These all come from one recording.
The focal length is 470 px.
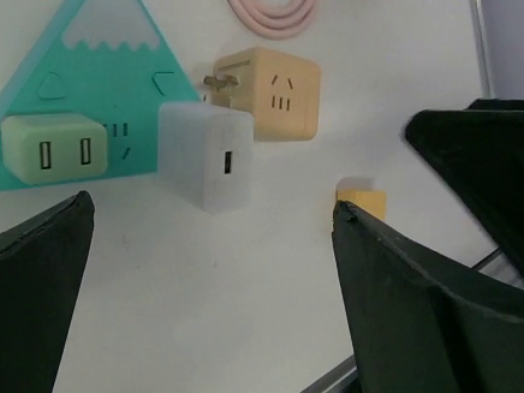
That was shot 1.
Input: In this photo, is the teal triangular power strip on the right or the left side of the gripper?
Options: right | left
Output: left
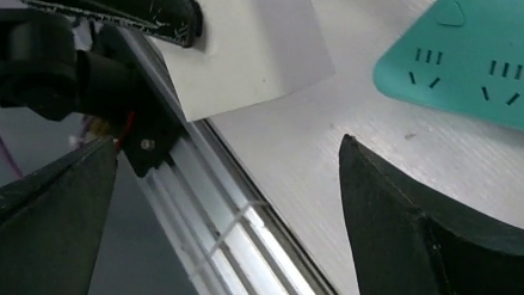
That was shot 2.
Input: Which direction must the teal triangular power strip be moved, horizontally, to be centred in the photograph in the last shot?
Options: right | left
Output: left
